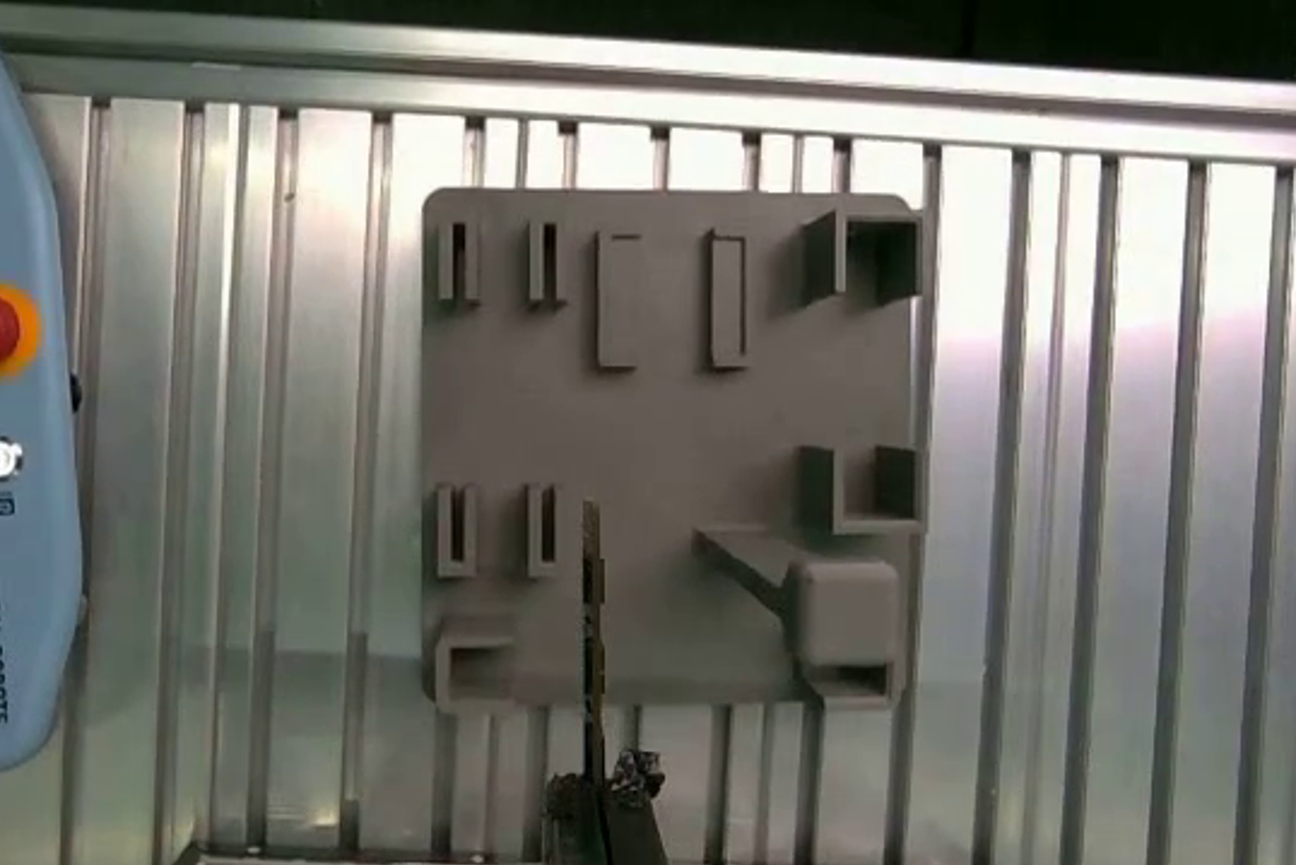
To pick up the grey holder at column 678, row 357, how wide is it across in mm? Leave out the unit.
Answer:
199
